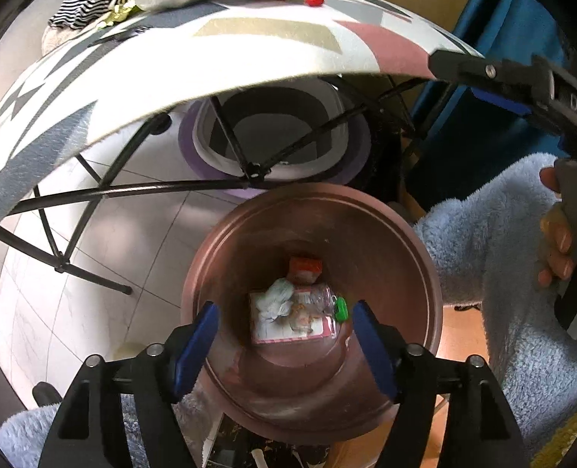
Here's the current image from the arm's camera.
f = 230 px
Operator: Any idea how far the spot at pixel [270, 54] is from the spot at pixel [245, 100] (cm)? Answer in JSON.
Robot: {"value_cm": 59.7}
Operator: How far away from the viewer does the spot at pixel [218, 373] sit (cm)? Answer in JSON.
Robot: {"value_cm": 17.8}
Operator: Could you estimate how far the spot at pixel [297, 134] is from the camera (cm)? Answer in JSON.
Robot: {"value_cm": 64.4}
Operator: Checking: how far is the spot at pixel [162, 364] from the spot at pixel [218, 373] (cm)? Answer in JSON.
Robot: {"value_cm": 14.3}
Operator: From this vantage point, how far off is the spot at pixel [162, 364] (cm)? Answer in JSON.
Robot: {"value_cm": 6.3}
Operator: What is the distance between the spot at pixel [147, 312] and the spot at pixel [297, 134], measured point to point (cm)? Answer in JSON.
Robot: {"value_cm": 63.8}
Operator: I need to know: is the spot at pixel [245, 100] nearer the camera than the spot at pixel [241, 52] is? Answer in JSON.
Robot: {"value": false}
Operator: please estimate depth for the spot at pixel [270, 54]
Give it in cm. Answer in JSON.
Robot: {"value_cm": 8.8}
